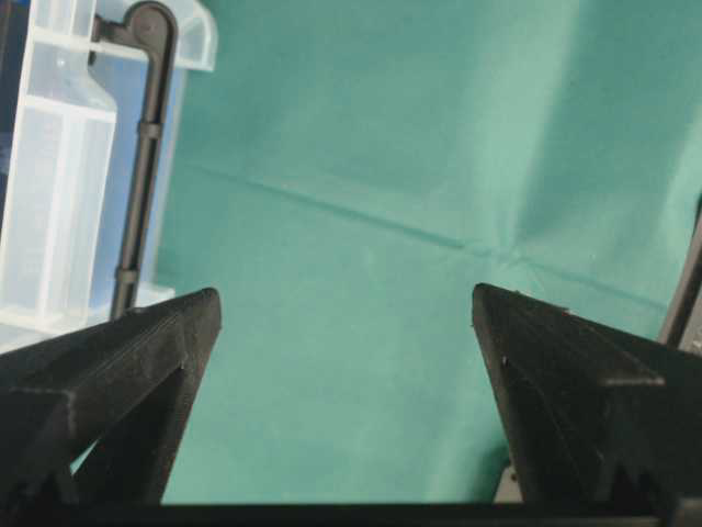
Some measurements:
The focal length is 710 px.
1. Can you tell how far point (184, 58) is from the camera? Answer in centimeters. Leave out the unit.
34.4
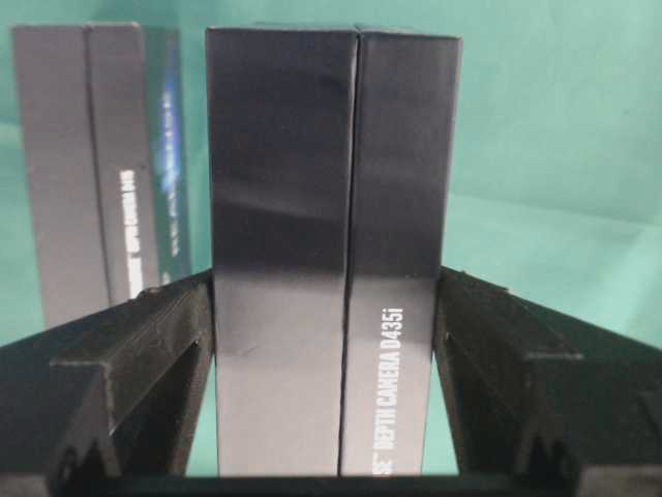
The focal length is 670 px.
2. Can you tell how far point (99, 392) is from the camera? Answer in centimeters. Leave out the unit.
8.9
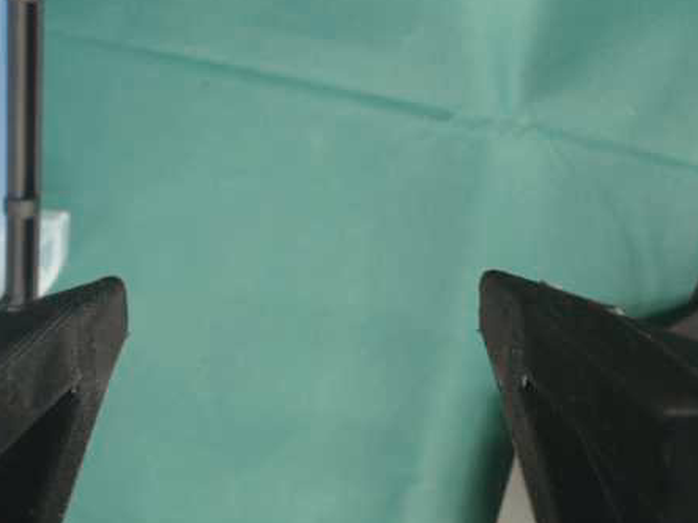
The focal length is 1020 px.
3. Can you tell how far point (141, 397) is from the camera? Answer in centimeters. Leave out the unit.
41.7
